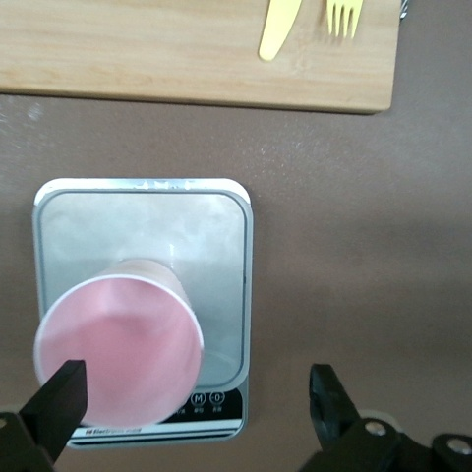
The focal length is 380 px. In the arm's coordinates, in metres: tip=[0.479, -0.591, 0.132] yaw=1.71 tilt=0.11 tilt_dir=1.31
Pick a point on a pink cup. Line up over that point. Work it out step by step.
Pink cup: pixel (127, 320)
Going straight down, the gripper lands at: (197, 355)
Error right in the image ≈ -0.044 m
Error up in the image ≈ -0.001 m
Image right, in the arm's axes = (cos(yaw), sin(yaw)) = (cos(1.71), sin(1.71)) = (-0.139, 0.990)
Image up, in the arm's axes = (-sin(yaw), cos(yaw)) = (-0.990, -0.139)
Move = error right · image right + error up · image up = -0.044 · (-0.139, 0.990) + (-0.001) · (-0.990, -0.139) = (0.007, -0.043) m
Goal = tip + move = (0.479, -0.591) + (0.007, -0.043) = (0.486, -0.634) m
Length of the move = √(0.007² + (-0.043)²) = 0.044 m
Lined up to begin with (within 0.02 m)? 0.044 ≥ 0.02, so no
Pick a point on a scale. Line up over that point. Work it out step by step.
Scale: pixel (191, 225)
Going straight down, the gripper lands at: (197, 355)
Error right in the image ≈ 0.000 m
Error up in the image ≈ 0.061 m
Image right, in the arm's axes = (cos(yaw), sin(yaw)) = (cos(1.71), sin(1.71)) = (-0.139, 0.990)
Image up, in the arm's axes = (-sin(yaw), cos(yaw)) = (-0.990, -0.139)
Move = error right · image right + error up · image up = 0.000 · (-0.139, 0.990) + 0.061 · (-0.990, -0.139) = (-0.060, -0.008) m
Goal = tip + move = (0.479, -0.591) + (-0.060, -0.008) = (0.419, -0.599) m
Length of the move = √((-0.060)² + (-0.008)²) = 0.061 m
Lined up to begin with (within 0.02 m)? 0.061 ≥ 0.02, so no
